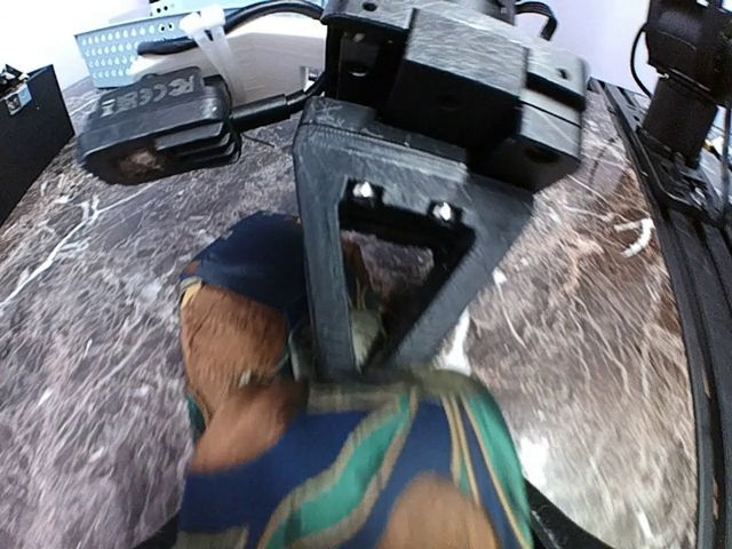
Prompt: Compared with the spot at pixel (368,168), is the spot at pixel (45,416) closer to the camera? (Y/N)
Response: N

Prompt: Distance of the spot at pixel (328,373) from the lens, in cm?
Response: 10.0

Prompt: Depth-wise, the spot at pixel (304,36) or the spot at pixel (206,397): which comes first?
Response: spot at pixel (304,36)

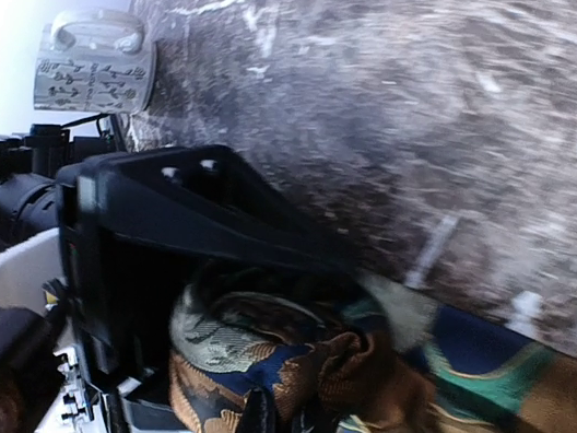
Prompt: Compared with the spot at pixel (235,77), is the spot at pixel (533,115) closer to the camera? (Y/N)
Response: Y

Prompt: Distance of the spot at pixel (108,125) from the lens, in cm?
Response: 50.4

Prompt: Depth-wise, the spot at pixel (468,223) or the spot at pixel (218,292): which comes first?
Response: spot at pixel (468,223)

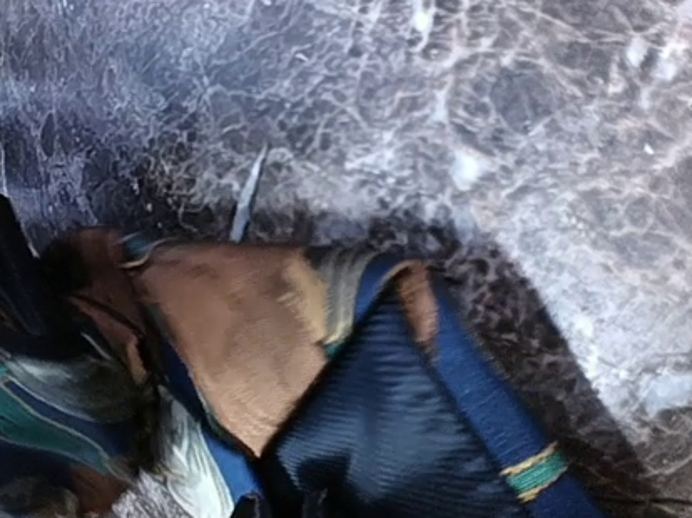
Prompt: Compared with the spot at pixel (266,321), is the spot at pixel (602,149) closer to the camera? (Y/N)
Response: Y

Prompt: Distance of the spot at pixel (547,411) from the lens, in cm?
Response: 6.7

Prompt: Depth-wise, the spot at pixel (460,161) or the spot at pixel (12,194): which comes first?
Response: spot at pixel (460,161)

